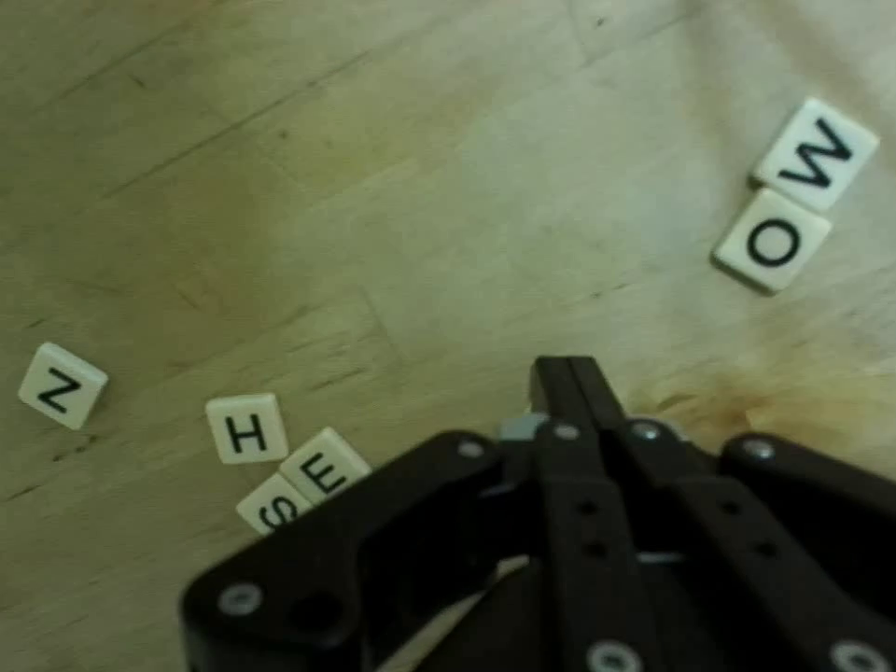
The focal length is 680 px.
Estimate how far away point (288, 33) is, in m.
0.150
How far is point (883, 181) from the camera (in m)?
0.151
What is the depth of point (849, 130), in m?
0.147
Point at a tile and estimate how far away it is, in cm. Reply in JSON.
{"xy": [64, 381], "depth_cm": 18.2}
